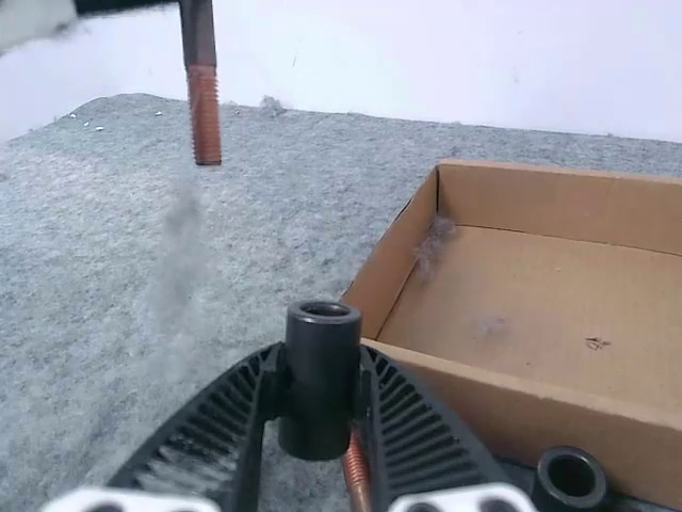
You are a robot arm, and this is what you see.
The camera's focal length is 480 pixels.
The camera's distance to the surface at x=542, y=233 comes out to twenty-nine centimetres.
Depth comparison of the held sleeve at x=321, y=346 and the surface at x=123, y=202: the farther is the surface at x=123, y=202.
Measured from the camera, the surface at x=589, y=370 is twenty-one centimetres away.
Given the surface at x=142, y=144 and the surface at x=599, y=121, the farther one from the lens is the surface at x=142, y=144.
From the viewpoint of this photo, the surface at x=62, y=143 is fifty-one centimetres away.
